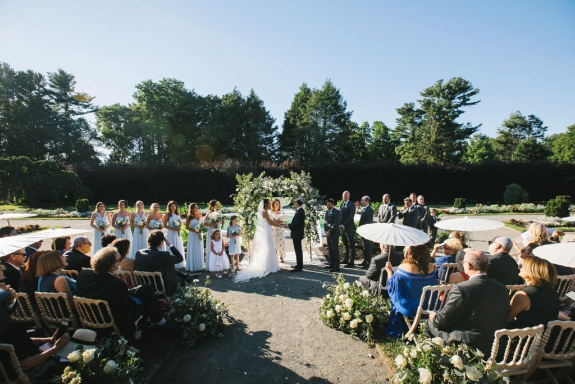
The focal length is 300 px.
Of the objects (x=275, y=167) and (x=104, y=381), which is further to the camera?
(x=275, y=167)

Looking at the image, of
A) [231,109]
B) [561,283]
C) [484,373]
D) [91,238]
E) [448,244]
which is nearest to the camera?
[484,373]

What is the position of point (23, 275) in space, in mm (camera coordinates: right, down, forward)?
(-4063, 1289, 4605)

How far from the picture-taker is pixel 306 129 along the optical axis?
4809 cm

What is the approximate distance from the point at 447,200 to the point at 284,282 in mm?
28400

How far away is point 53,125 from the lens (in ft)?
147

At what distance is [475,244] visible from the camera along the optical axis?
12234 millimetres

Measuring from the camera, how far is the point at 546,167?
29.5m

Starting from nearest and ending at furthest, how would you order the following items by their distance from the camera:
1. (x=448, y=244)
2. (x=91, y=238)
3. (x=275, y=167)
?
(x=448, y=244) → (x=91, y=238) → (x=275, y=167)

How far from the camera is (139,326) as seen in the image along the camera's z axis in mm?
4965

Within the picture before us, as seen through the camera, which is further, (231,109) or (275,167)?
(231,109)

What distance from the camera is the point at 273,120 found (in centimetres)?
4934

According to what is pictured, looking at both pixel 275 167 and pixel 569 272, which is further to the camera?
pixel 275 167

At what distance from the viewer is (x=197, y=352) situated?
489cm

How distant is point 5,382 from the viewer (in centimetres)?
338

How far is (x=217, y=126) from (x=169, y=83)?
1323 cm

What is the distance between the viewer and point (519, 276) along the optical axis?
17.9 feet

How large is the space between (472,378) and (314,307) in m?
3.77

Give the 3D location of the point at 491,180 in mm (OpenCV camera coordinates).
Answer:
(20413, -1126, 29969)

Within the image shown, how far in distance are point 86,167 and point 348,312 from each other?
35811mm

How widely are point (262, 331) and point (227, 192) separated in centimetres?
2608

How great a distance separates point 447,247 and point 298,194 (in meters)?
4.96

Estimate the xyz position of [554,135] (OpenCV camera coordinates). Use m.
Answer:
(62.60, -13.16, 70.06)
